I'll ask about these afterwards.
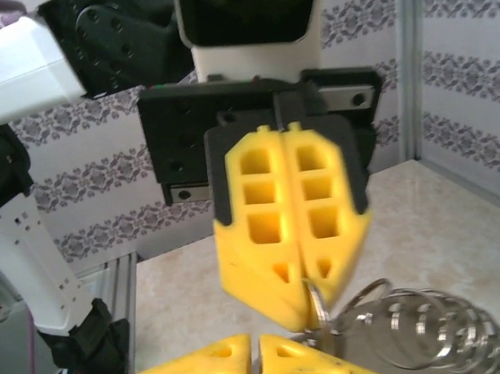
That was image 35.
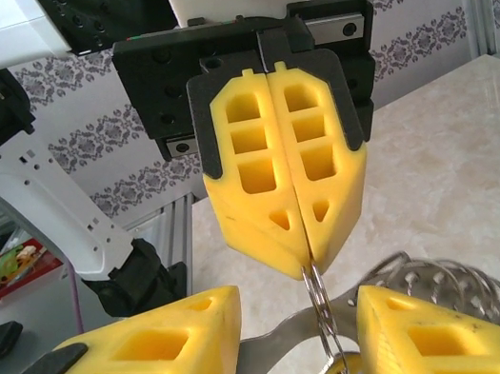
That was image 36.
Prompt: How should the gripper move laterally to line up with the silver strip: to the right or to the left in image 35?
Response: right

